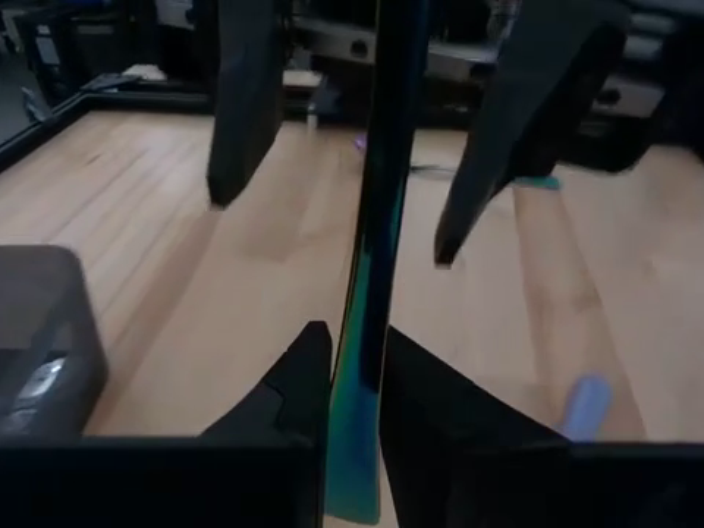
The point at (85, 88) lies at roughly 61.4 cm from the camera.
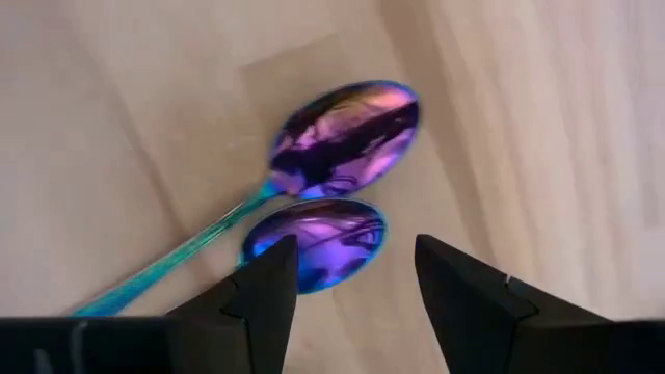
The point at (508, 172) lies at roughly 18.2 cm from the camera.
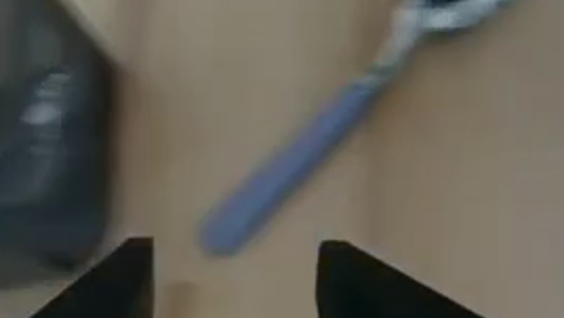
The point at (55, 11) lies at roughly 29.6 cm from the camera.
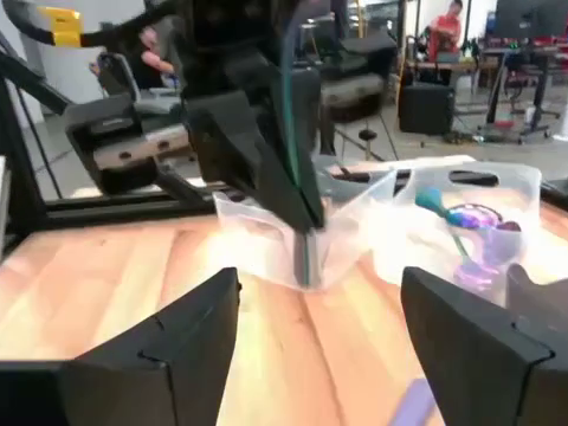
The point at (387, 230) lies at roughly 34.6 cm from the camera.
